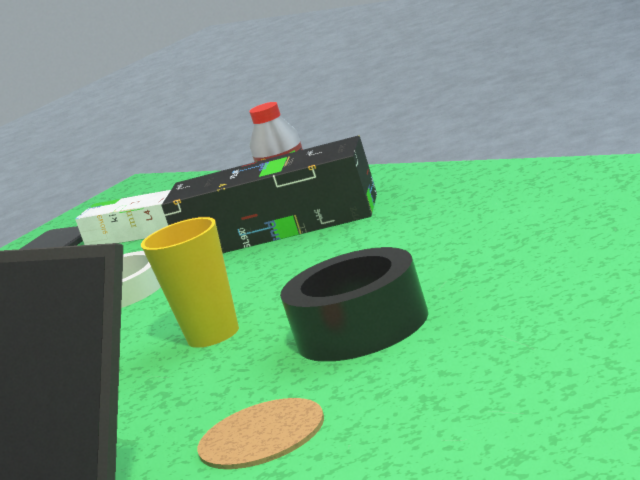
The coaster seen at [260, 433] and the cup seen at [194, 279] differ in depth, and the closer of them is the coaster.
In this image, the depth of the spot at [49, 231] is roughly 180 centimeters.
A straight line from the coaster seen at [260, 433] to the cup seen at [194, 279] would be 22 centimeters long.
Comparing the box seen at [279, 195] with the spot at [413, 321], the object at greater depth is the box seen at [279, 195].
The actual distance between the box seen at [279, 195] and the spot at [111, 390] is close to 53 centimeters.
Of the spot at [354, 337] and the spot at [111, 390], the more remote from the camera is the spot at [354, 337].
